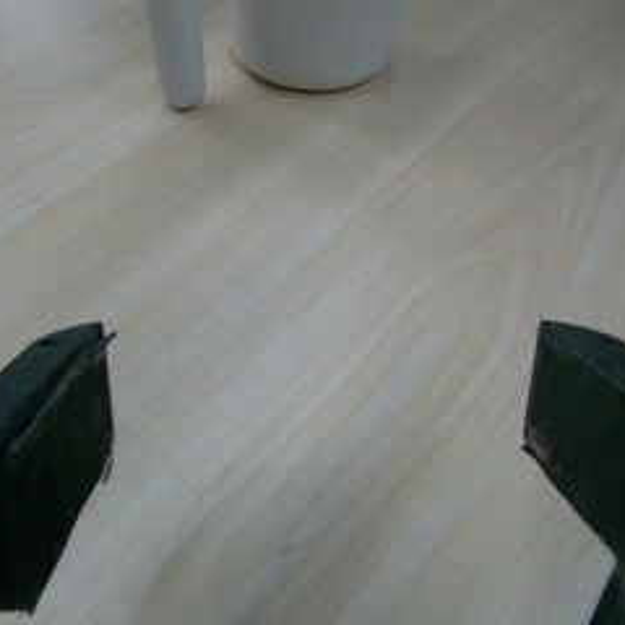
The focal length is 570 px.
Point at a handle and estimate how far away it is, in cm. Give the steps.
Location: (180, 84)
Edges: (158, 55), (202, 51)
Apparent size = √((202 - 158)² + (55 - 51)²) = 44 px
Real size ≈ 1.6 cm
Distance = focal length · real size / apparent size = 570 · 1.6 / 44 = 20.7 cm
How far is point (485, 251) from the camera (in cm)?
18.4
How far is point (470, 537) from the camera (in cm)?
13.1
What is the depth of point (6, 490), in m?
0.065
